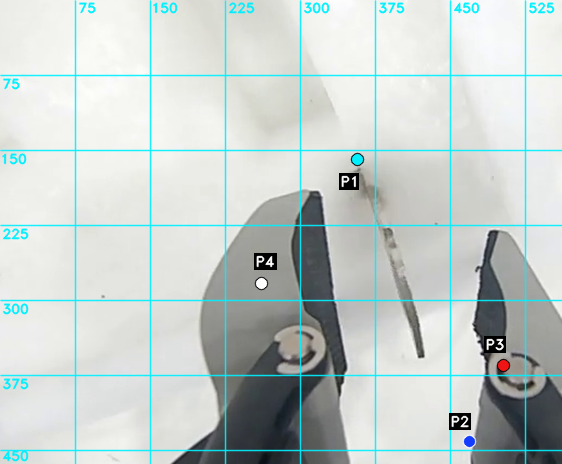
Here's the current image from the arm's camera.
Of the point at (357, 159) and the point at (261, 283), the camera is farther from the point at (357, 159).
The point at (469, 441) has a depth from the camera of 236 millimetres.
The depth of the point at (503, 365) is 85 millimetres.
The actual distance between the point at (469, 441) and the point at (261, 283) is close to 180 millimetres.
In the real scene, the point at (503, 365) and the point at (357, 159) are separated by 89 millimetres, point to point.
